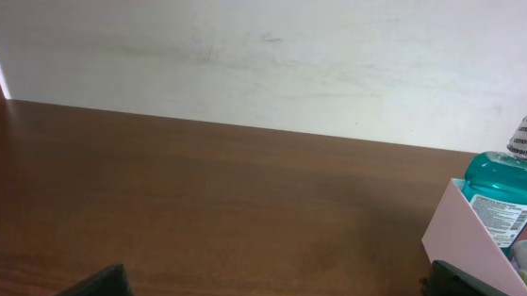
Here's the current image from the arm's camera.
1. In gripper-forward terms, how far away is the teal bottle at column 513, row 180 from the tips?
That'd be 17.3 cm.
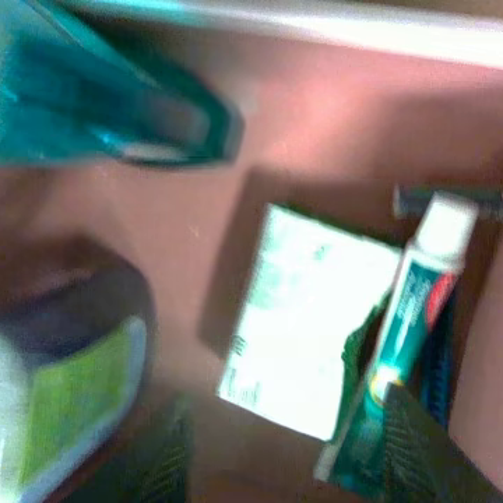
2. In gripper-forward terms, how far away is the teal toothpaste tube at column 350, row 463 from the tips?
That'd be 6.3 cm.
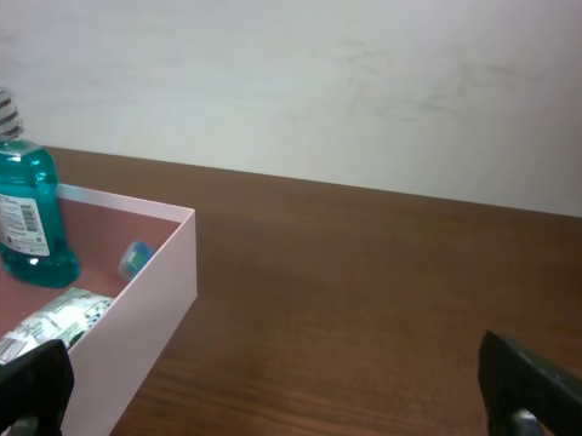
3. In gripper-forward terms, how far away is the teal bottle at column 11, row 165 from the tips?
That'd be 21.5 cm.
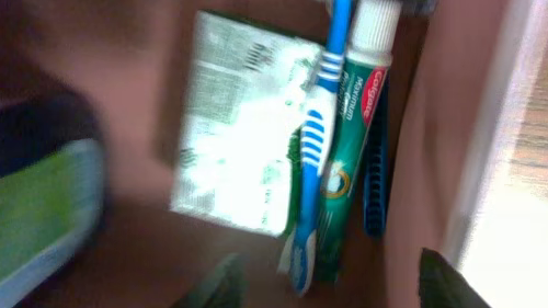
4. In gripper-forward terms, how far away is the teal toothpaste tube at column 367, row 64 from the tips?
That'd be 6.2 cm.
